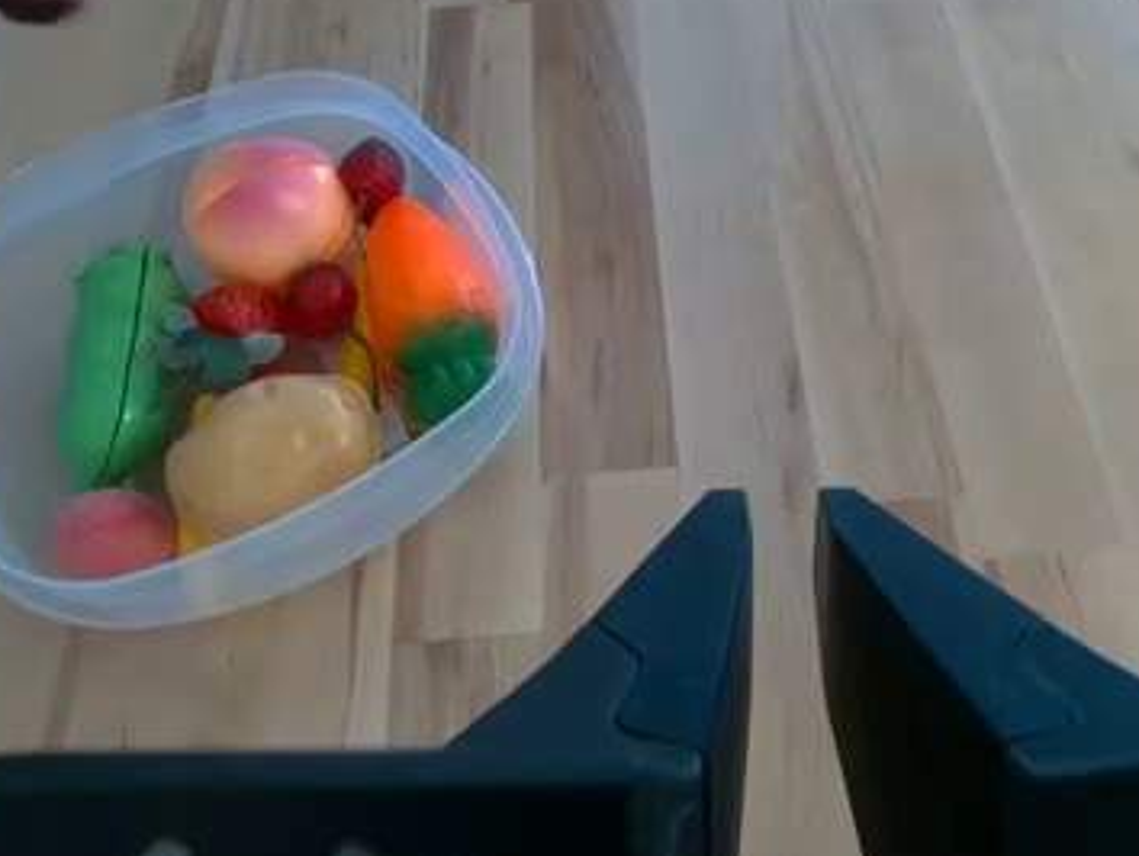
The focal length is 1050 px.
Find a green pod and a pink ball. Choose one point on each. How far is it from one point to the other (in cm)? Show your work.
Green pod: pixel (120, 387), depth ≈ 31.0 cm
Pink ball: pixel (114, 526), depth ≈ 28.7 cm
Difference across the image ≈ 3.9 cm
Depth difference = 31.0 - 28.7 = 2.3 cm
Straight-line distance = √(difference across the image² + depth difference²) = √(3.9² + 2.3²) = 4.5 cm
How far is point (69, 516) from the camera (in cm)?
29.2
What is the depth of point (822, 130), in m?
0.41
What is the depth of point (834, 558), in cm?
9.3
